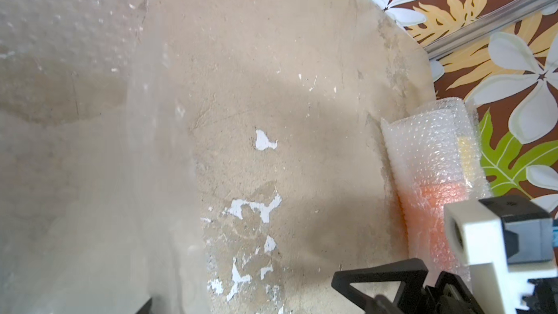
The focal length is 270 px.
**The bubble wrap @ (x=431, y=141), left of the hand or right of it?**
right

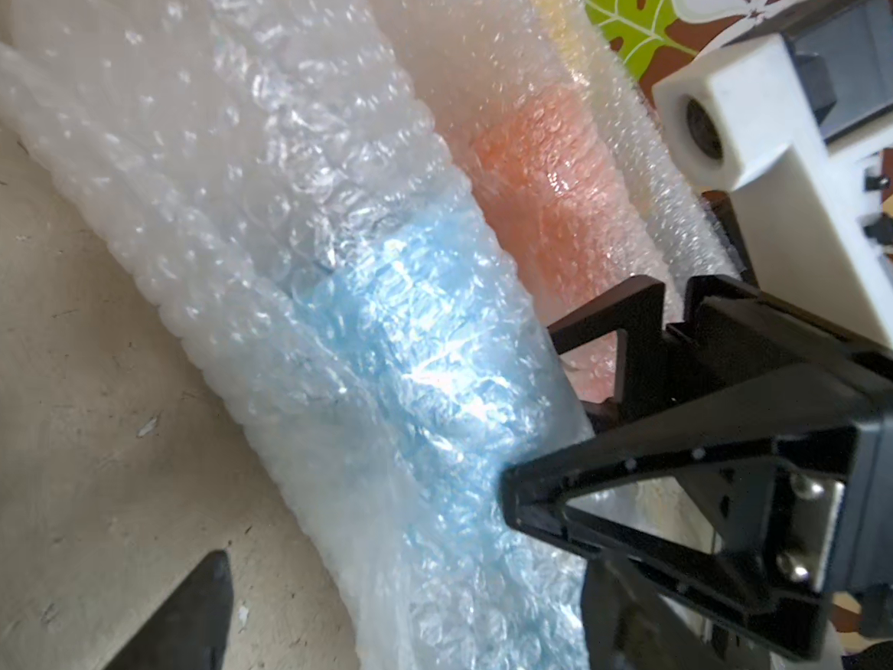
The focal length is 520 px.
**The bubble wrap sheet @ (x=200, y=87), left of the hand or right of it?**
left

